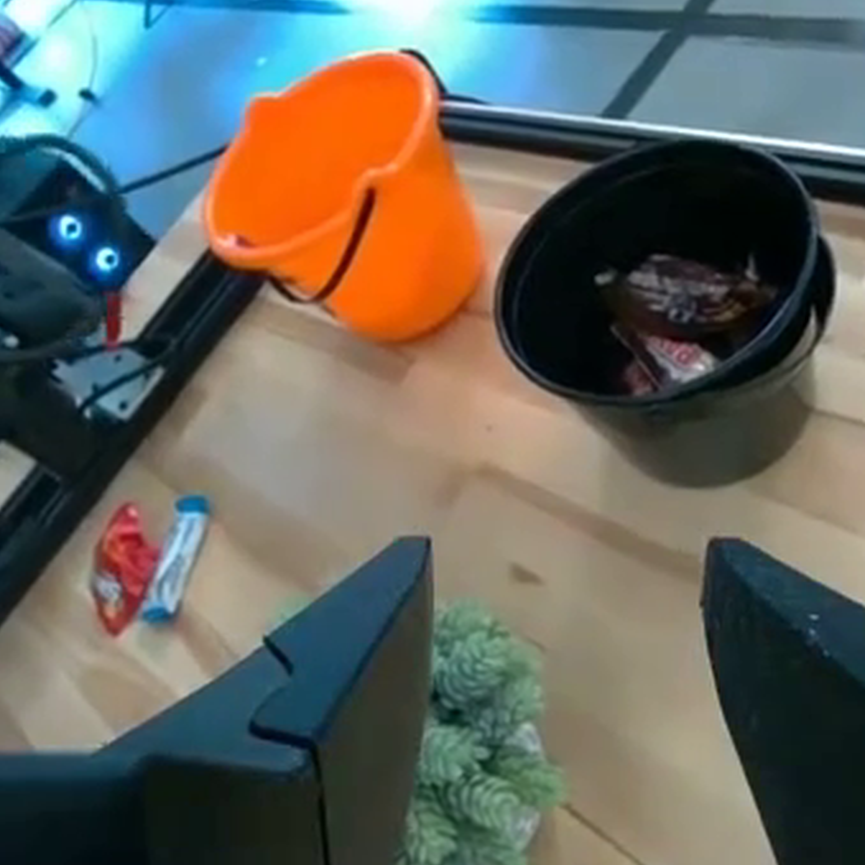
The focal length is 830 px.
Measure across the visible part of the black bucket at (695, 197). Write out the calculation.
Physical span ≈ 13.8 cm
Edges: (590, 418), (789, 172)
Span in the image = √((789 - 590)² + (418 - 172)²) = 316 px
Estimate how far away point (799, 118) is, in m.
1.659
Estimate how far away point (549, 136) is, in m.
0.604
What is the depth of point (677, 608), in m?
0.401
